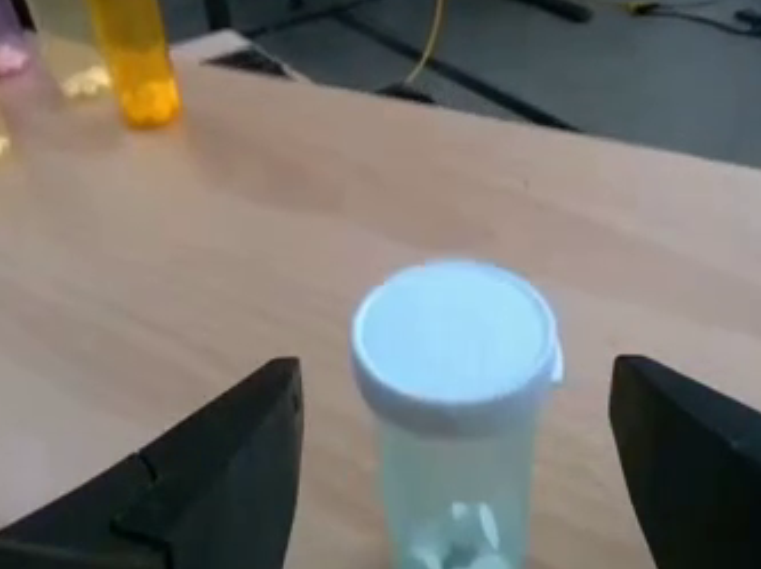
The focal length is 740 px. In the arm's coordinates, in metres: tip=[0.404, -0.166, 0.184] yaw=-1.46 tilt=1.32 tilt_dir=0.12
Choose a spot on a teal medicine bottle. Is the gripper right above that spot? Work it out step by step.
Teal medicine bottle: at (451, 465)
Going straight down, the gripper lands at: (470, 383)
Error right in the picture ≈ -0.004 m
Error up in the picture ≈ -0.015 m
Picture right, in the arm's axes = (cos(yaw), sin(yaw)) = (cos(-1.46), sin(-1.46)) = (0.111, -0.994)
Picture up, in the arm's axes = (-sin(yaw), cos(yaw)) = (0.994, 0.111)
Move = error right × picture right + error up × picture up = -0.004 × (0.111, -0.994) + (-0.015) × (0.994, 0.111) = (-0.015, 0.002) m
Goal = tip + move = (0.404, -0.166) + (-0.015, 0.002) = (0.389, -0.164) m
Length of the move = √((-0.015)² + 0.002²) = 0.015 m
Lined up (within 0.02 m)? 0.015 < 0.02, so yes
